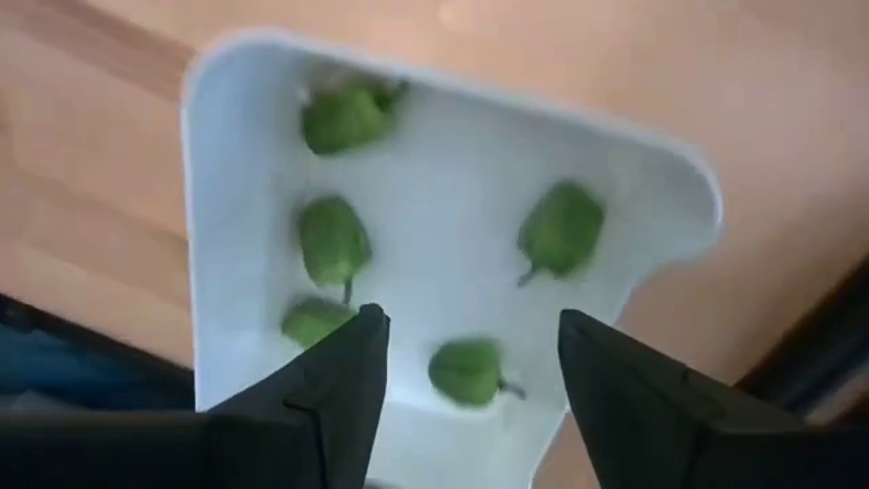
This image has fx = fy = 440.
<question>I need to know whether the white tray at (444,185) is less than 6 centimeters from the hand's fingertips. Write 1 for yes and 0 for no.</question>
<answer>0</answer>
